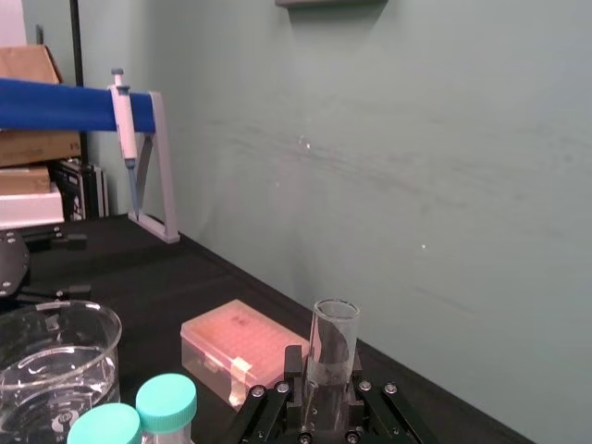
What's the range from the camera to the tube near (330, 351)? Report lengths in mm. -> 144 mm.
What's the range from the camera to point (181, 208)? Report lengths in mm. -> 1289 mm.
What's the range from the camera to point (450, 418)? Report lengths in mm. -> 385 mm.
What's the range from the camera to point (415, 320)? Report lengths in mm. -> 752 mm.
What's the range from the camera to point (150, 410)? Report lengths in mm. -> 201 mm.
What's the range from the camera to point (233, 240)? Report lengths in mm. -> 1121 mm.
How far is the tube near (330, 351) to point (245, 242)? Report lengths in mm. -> 956 mm.
